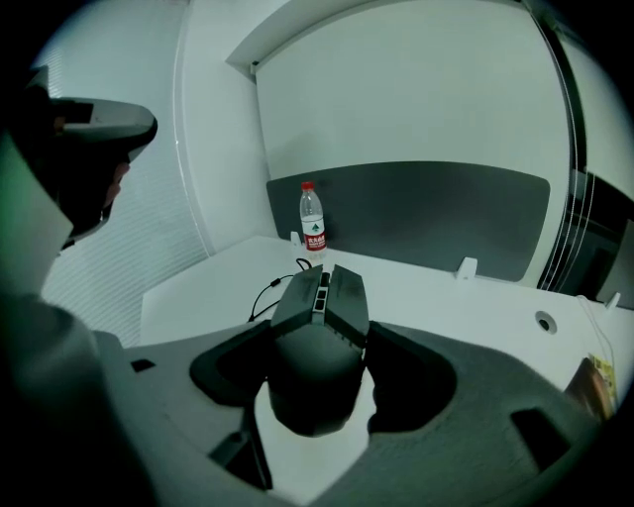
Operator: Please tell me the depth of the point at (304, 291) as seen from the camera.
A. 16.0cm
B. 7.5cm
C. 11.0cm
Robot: C.
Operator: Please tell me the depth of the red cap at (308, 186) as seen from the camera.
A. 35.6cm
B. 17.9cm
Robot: A.
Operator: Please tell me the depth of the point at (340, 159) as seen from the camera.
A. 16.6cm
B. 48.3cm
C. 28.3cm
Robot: B.
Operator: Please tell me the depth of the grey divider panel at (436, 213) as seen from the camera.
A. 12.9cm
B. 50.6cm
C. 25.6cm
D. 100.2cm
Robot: C.
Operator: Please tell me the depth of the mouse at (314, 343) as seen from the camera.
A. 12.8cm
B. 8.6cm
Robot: B.
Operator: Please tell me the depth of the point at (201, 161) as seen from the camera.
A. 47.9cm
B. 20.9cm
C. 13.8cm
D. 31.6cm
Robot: A.
